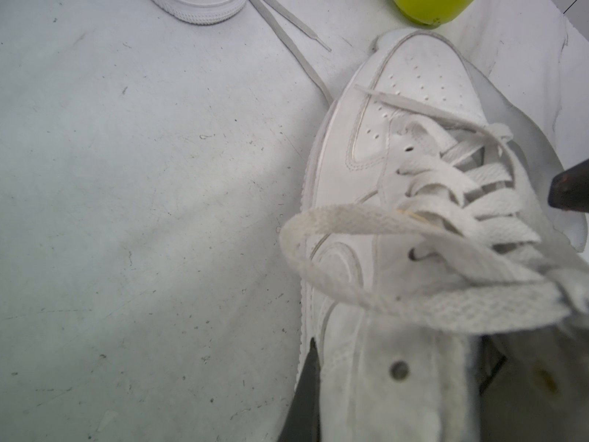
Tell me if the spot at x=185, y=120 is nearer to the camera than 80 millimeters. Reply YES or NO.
NO
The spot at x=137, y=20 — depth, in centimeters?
20.4 centimeters
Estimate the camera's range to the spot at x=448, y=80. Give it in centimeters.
12.1 centimeters
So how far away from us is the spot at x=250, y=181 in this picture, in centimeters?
17.7 centimeters
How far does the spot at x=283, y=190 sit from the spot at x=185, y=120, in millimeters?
82 millimeters
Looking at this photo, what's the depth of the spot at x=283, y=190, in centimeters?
17.7 centimeters
